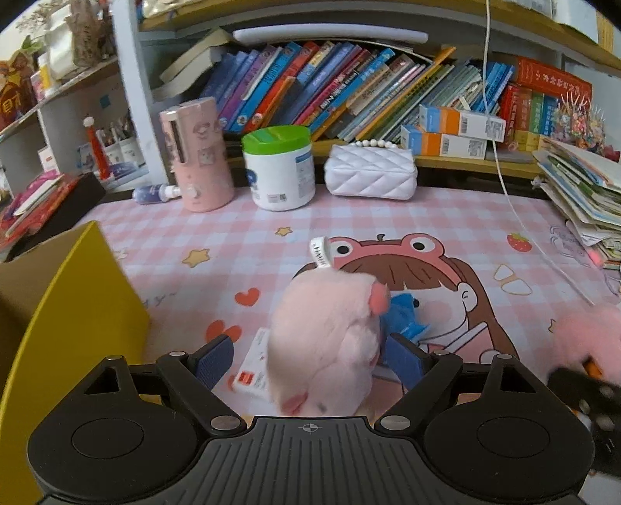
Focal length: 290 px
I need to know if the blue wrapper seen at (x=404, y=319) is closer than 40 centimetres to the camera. Yes
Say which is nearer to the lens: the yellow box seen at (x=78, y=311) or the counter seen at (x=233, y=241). The yellow box
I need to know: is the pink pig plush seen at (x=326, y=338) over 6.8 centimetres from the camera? Yes
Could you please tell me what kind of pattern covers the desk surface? Pink and white checks with cartoon designs
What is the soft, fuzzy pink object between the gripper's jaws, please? A plush toy
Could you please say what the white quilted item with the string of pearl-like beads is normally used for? It is normally used for carrying small personal belongings.
